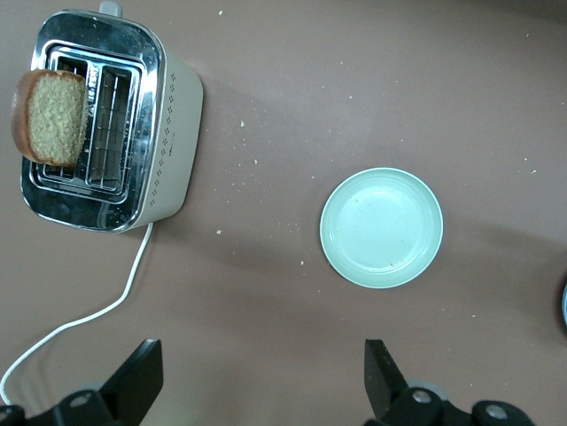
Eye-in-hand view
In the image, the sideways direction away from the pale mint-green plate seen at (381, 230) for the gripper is left.
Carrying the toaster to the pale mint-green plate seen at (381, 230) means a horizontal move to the right in the frame.
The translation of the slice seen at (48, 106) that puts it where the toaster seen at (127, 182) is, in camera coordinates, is 6.9 cm to the right, 7.8 cm down and 3.5 cm forward.
